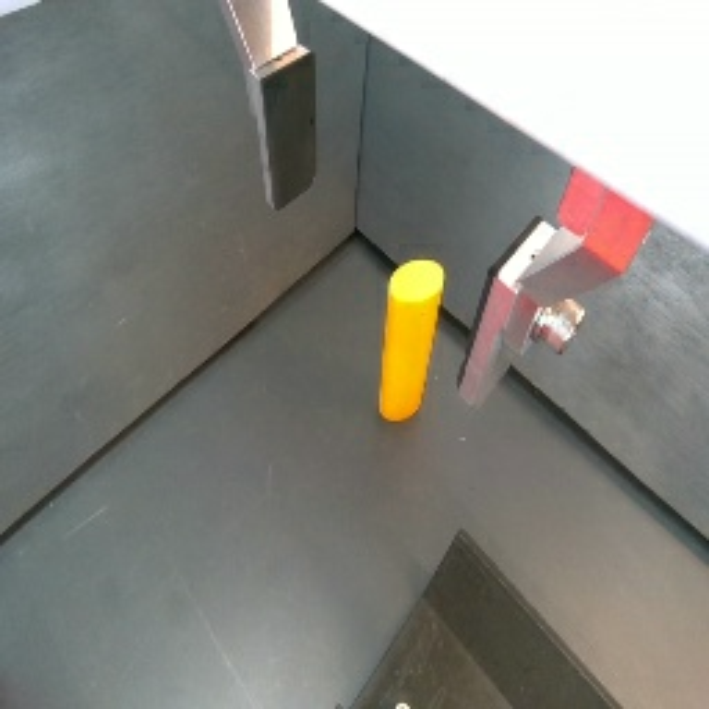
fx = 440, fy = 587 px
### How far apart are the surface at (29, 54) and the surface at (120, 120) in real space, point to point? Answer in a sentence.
distance from the surface at (29, 54) to the surface at (120, 120) is roughly 0.056 meters

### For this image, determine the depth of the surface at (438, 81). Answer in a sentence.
From the lens, the surface at (438, 81) is about 0.366 meters away.

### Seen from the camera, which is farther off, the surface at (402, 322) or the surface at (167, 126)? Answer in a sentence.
Of the surface at (402, 322) and the surface at (167, 126), the one sitting further away is the surface at (167, 126).

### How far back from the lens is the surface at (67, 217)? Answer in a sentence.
The camera depth at the surface at (67, 217) is 0.290 meters.

